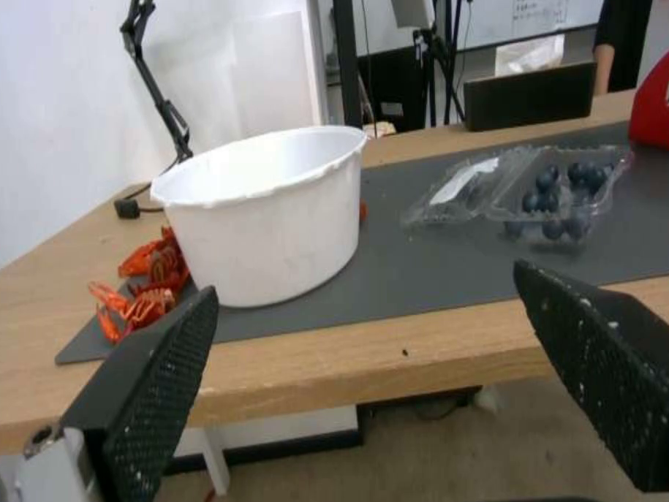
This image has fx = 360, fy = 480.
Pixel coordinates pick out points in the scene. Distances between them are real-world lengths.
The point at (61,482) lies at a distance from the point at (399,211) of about 432 mm.
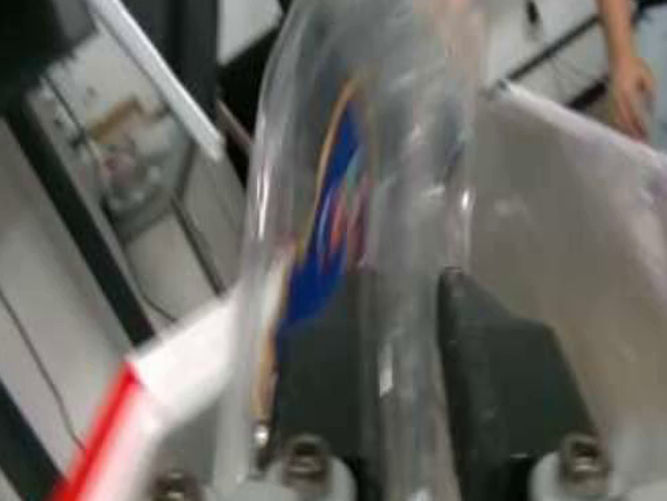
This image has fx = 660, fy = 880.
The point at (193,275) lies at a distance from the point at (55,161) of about 690 mm.
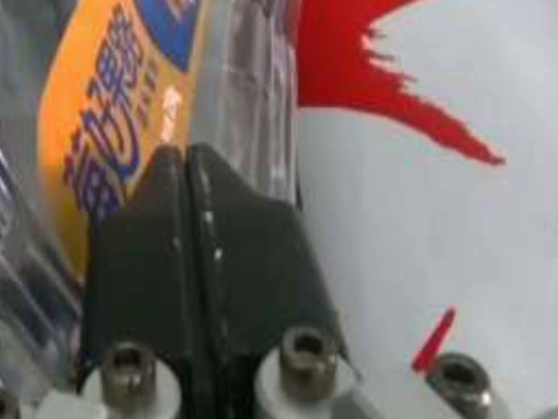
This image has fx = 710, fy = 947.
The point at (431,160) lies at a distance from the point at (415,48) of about 40 mm.
